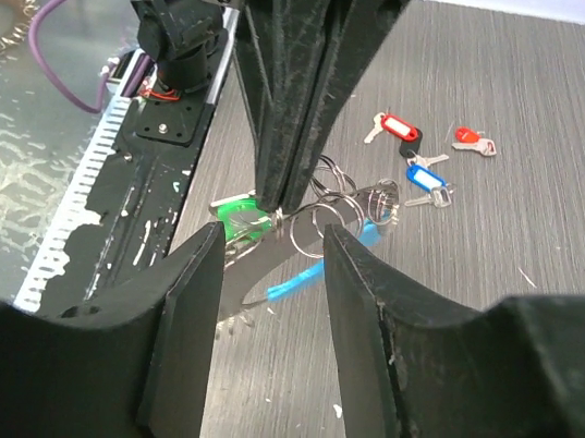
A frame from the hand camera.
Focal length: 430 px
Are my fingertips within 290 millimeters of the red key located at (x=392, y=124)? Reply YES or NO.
NO

